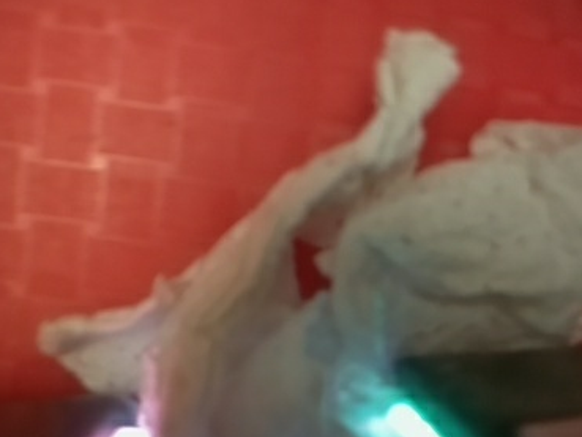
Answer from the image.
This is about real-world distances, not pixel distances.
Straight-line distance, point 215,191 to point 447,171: 3 cm.
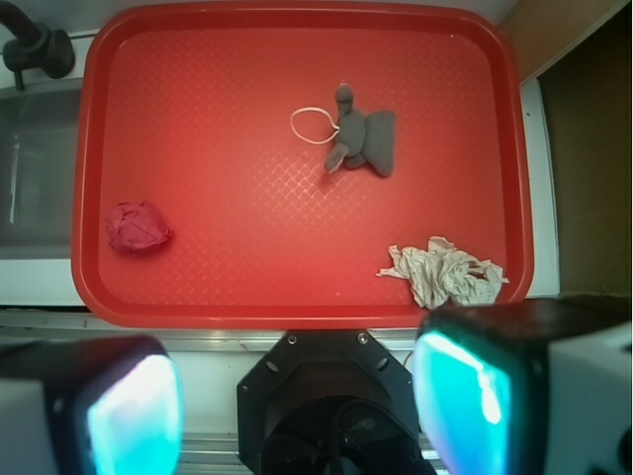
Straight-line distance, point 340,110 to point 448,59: 12 cm.
